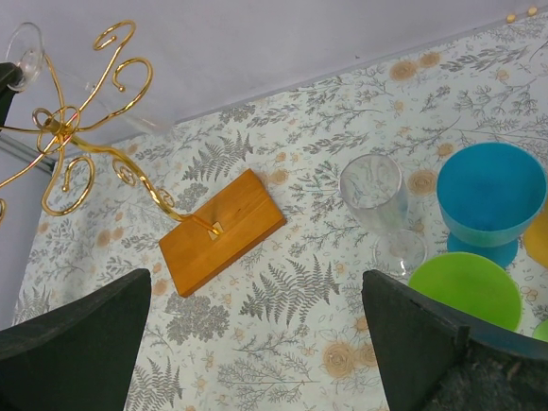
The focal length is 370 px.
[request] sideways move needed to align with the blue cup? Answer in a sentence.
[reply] The side-to-side move that centers the gripper on the blue cup is 23.4 cm to the right.
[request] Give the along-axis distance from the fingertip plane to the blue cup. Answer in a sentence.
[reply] The blue cup lies ahead of the gripper tips, along the gripper axis, by 18.9 cm.
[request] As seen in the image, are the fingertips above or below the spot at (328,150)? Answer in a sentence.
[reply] In the image, the fingertips are below the spot at (328,150).
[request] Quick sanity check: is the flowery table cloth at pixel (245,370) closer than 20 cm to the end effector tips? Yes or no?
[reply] No.
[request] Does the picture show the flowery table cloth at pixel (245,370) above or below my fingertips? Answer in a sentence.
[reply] In the picture, the flowery table cloth at pixel (245,370) is below the fingertips.
